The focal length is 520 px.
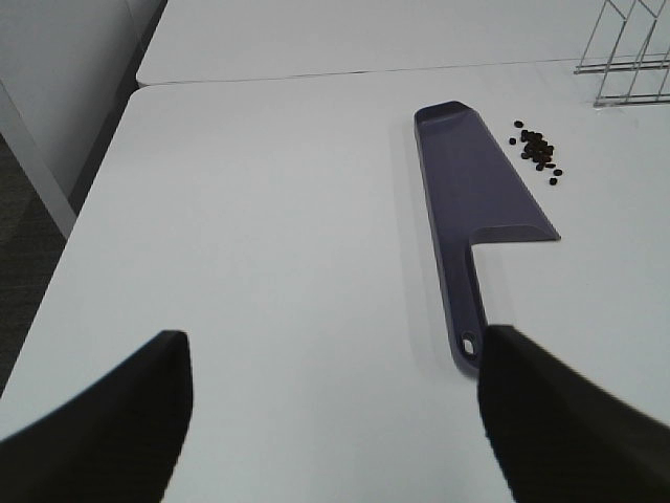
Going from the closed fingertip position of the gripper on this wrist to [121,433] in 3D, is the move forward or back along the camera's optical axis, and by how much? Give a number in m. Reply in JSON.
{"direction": "back", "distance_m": 0.037}

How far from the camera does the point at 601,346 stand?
40.0 cm

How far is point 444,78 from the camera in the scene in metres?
0.670

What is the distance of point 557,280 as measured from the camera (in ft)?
1.457

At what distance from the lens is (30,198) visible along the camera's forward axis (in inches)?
57.64

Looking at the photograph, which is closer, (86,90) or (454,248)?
(454,248)

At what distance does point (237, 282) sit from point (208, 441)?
0.450ft

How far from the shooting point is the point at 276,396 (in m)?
0.382

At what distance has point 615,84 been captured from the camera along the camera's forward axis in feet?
2.139

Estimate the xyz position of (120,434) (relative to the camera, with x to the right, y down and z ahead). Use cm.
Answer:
(-3.4, 3.3, 8.3)

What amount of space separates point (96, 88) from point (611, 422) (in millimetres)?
742

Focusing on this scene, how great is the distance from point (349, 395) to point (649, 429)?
318 mm

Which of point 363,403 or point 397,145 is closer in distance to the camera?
point 363,403

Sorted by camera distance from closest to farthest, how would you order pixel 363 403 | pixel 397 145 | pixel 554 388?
pixel 554 388 → pixel 363 403 → pixel 397 145

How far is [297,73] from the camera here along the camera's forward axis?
0.697 m

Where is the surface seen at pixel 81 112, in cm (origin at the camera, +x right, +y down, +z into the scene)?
(-31.2, -14.4, 64.6)

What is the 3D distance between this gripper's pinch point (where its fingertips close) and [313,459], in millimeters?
261

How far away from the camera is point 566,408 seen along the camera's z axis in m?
0.083

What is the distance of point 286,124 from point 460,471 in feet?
1.365

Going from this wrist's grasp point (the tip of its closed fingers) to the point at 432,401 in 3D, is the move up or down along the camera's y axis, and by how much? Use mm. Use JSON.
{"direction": "down", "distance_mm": 93}

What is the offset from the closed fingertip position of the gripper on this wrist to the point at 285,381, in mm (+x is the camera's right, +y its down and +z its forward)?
(-36, 83, 268)

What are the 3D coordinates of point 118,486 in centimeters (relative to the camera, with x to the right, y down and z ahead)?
(-3.4, 4.1, 8.2)

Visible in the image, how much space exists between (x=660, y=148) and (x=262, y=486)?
519 millimetres

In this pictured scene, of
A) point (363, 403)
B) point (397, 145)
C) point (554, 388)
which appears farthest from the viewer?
point (397, 145)

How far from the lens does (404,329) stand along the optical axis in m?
0.415

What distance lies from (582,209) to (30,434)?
1.692 feet
